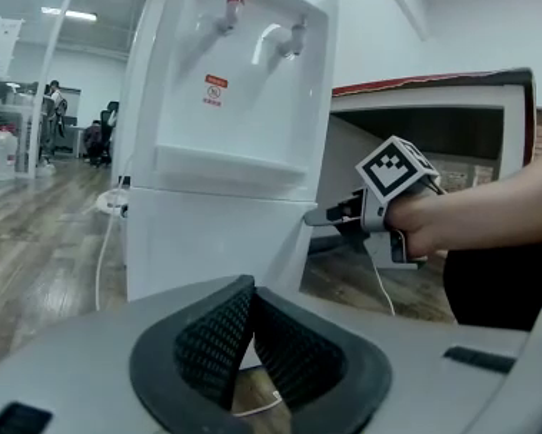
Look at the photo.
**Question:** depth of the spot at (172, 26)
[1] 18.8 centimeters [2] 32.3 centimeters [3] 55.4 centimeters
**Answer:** 1

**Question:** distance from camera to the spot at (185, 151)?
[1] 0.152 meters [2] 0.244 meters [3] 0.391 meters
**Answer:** 2

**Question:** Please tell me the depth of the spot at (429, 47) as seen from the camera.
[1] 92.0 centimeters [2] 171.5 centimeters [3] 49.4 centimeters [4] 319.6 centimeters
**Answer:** 2

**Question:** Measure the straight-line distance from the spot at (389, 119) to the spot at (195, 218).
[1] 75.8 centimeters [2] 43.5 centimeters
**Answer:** 1

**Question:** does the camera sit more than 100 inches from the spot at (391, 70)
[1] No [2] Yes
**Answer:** 1

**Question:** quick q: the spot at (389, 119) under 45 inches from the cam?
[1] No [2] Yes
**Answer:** 2

